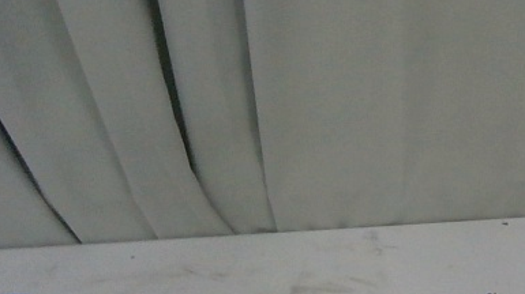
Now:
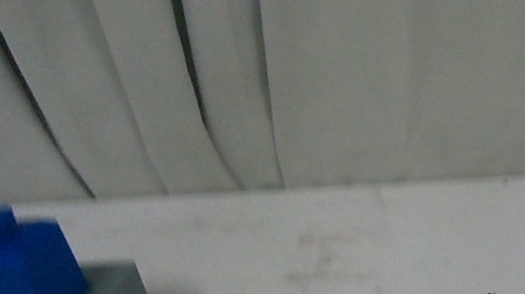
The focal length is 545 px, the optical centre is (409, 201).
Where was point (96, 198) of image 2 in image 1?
[82, 243]
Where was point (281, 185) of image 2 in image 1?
[273, 229]
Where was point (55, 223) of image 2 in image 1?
out of view
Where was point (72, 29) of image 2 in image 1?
[54, 76]
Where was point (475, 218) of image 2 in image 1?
[474, 265]
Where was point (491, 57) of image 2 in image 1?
[490, 101]
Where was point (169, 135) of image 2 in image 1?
[156, 181]
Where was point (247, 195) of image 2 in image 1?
[238, 239]
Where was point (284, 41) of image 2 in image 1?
[274, 87]
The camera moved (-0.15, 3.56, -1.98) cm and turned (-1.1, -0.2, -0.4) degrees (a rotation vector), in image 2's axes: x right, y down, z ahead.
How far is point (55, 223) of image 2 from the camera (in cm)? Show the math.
In image 1: out of view, so can't triangulate
Depth by eye ≈ 33.6 cm
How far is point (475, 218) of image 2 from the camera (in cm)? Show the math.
In image 1: (474, 265)
Lens distortion: small
Corrected for the turn = (474, 265) rotated by (1.1, 0.2, 0.4) degrees = (475, 255)
Disparity in y = 255 − 218 = 37 px
Pixels from centre = 255 − 201 = 54 px
Depth = (focal length × move down − pixels from centre × move ahead) / disparity = (545 × 3.56 − 54 × (-1.98)) / 37 = (1940.2 − (-106.92)) / 37 = 2047.12 / 37 = 55.3 cm
